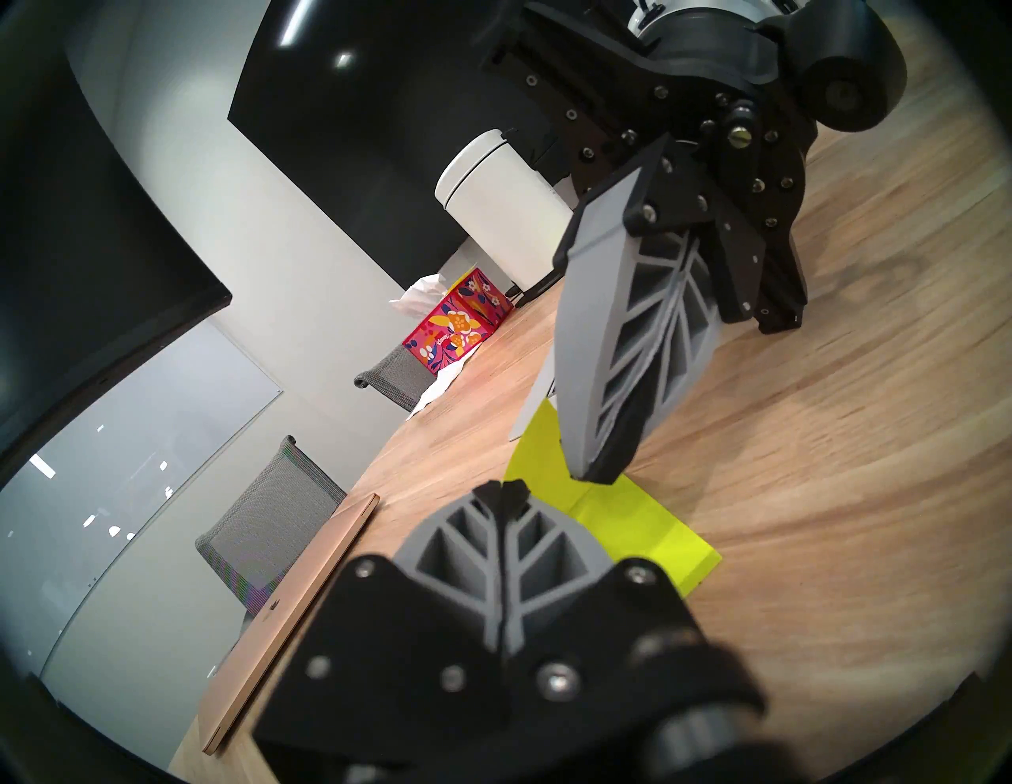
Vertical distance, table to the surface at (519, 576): 0.051m
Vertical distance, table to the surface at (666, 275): 0.066m
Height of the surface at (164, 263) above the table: 0.256m
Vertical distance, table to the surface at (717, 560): 0.000m
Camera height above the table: 0.100m
